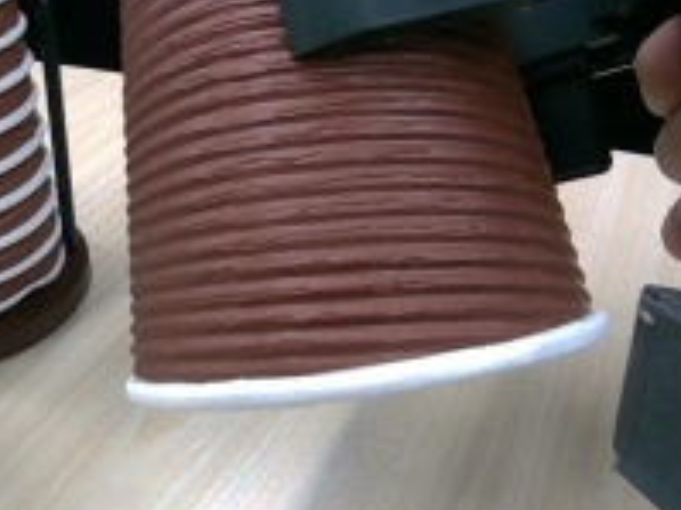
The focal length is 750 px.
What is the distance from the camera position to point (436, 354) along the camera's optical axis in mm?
100

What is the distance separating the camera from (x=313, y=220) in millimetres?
102

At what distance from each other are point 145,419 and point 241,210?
16.6 cm

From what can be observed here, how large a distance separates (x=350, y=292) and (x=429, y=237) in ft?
0.04

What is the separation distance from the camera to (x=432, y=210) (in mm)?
104

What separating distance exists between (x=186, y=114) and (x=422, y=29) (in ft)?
0.12

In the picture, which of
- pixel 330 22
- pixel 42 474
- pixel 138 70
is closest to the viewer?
pixel 330 22

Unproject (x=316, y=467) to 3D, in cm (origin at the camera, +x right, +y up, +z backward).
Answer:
(-0.8, -6.7, -23.7)

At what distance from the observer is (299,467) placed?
0.24m

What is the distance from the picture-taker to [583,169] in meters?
0.18

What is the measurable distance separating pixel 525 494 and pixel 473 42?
0.16 meters

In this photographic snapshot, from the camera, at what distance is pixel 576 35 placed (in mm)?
178

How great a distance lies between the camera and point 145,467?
23.1 centimetres

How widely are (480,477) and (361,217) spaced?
0.16 metres

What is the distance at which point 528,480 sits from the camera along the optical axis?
0.782 ft

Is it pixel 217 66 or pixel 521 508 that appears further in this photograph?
pixel 521 508

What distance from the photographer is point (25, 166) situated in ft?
0.84

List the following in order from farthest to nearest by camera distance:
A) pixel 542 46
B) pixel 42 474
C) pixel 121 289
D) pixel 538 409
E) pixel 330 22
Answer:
pixel 121 289 → pixel 538 409 → pixel 42 474 → pixel 542 46 → pixel 330 22

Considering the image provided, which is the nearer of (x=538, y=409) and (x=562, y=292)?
(x=562, y=292)

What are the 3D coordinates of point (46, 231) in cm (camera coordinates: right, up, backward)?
(-11.4, 0.9, -27.5)

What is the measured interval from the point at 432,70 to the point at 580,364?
199 millimetres

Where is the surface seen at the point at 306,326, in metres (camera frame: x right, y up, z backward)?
(-0.005, -0.009, -0.099)

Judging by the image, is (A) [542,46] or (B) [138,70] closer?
(B) [138,70]
